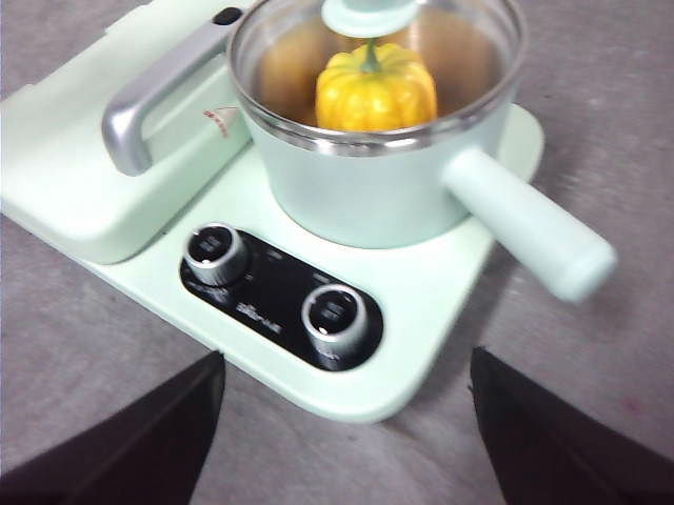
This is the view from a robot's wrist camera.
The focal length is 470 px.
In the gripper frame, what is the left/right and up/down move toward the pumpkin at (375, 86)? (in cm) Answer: Right 1.8 centimeters / up 6.1 centimeters.
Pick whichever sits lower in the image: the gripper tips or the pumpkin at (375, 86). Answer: The gripper tips.
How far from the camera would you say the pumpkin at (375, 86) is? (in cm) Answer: Roughly 29.1 centimeters.
